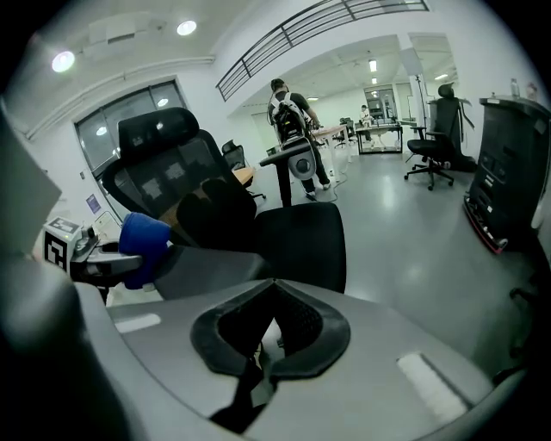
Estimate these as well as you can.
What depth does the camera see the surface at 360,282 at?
0.73 metres
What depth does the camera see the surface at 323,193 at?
1.77 metres
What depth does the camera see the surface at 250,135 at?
4.82 metres
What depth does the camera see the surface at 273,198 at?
2.24 metres
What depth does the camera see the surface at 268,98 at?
3.90 metres
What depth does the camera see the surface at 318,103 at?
5.05 metres
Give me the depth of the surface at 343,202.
1.44 metres
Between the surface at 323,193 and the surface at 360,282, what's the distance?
1.29 metres
